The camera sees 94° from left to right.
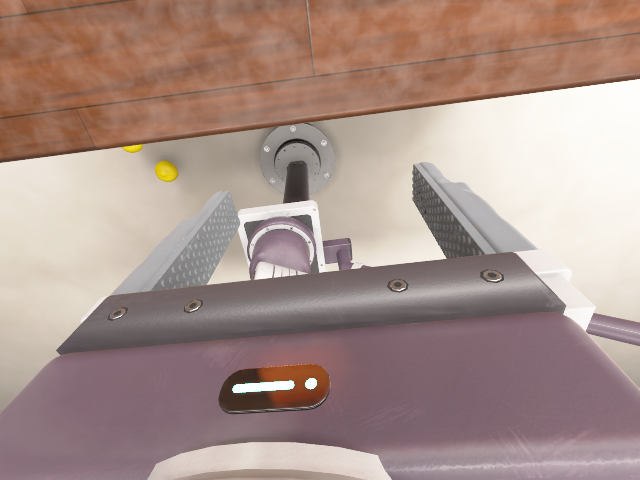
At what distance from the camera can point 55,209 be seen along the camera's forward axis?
5.021 ft

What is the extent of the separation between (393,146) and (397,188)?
0.22 metres

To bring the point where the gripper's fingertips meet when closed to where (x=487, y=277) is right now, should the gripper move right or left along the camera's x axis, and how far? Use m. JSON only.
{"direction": "right", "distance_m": 0.036}

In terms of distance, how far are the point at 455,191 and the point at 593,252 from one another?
2.40m

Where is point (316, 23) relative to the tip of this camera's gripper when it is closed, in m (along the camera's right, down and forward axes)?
(-0.007, -0.338, 0.316)

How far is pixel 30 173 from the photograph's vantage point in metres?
1.43

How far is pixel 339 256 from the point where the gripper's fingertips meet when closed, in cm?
40.7

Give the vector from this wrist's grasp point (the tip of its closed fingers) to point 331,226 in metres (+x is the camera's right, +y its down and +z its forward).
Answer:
(0.064, -0.049, 1.483)

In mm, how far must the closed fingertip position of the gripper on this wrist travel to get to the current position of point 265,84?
452

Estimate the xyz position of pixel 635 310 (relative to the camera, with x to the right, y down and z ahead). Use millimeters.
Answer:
(2296, 513, 2156)

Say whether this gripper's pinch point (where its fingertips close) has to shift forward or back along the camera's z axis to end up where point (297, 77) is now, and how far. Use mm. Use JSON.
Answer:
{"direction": "forward", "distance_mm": 355}

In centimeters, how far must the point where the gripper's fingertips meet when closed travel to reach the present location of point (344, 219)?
147.4

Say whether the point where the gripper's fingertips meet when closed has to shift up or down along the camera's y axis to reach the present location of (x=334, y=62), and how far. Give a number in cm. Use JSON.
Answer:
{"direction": "up", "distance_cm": 29.0}

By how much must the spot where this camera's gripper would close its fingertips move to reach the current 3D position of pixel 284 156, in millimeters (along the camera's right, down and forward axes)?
(-162, -352, 1161)

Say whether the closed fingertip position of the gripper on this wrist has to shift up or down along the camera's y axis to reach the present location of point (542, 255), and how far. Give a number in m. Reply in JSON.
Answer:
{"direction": "down", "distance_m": 0.032}

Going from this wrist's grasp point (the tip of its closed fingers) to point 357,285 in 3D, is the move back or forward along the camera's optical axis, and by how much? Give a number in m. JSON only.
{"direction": "back", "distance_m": 0.113}

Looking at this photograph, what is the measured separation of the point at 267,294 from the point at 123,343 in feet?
0.11

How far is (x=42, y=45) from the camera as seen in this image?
0.49 metres

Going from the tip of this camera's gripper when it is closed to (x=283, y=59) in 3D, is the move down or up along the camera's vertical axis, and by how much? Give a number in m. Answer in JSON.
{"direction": "up", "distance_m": 0.292}

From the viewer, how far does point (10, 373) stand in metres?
2.15
